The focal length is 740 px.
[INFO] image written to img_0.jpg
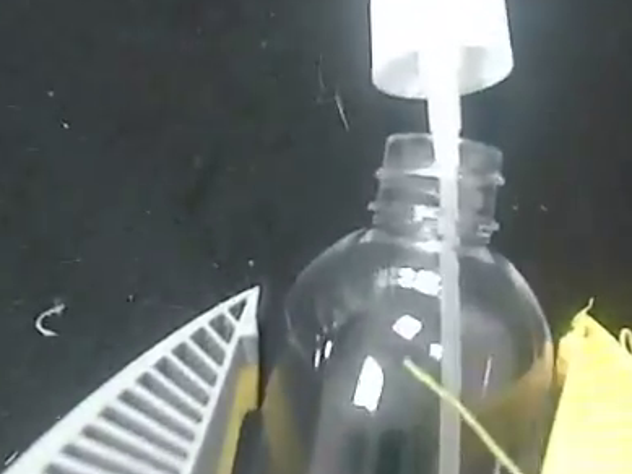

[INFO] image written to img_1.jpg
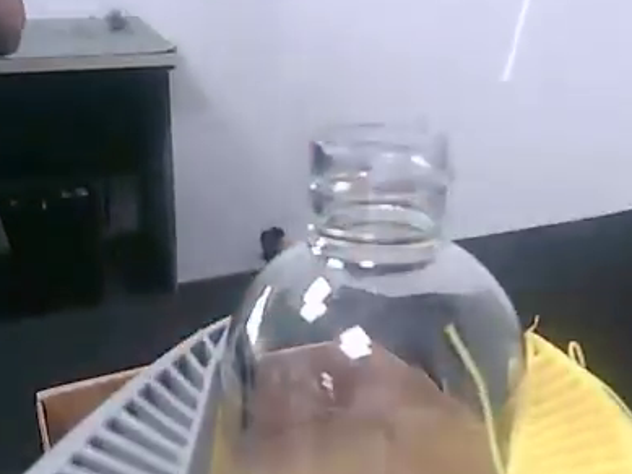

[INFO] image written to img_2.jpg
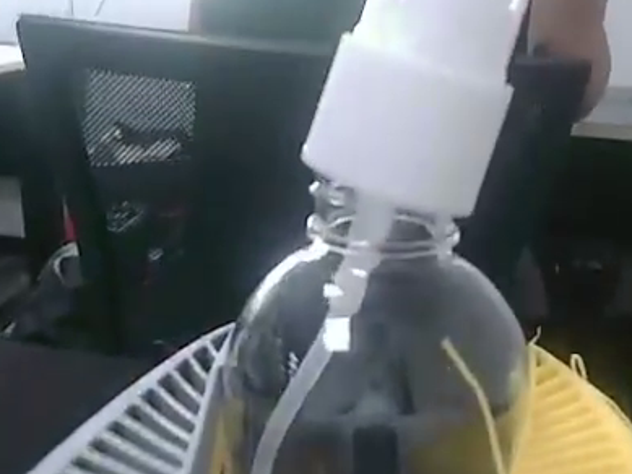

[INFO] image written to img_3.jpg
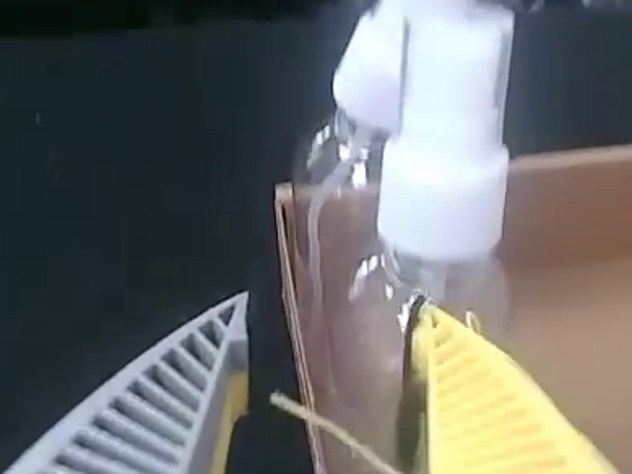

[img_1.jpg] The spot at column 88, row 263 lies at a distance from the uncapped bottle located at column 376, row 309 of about 65.1 in.
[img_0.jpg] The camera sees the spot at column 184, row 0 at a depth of 5.7 in.
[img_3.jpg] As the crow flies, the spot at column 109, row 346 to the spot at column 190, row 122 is 5.0 in.
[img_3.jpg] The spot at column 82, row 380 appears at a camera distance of 9.8 in.
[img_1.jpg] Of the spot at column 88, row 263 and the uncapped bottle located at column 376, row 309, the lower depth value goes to the uncapped bottle located at column 376, row 309.
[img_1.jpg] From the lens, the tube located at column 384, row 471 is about 3.9 in away.
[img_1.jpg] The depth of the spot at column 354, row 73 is 51.7 in.
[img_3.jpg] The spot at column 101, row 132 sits 13.5 in from the camera.
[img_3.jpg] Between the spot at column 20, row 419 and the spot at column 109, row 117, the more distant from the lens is the spot at column 109, row 117.
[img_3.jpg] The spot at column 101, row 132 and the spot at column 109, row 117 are 0.4 in apart.
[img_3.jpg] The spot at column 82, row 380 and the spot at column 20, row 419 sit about 0.8 in from each other.
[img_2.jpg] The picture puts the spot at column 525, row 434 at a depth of 4.2 in.
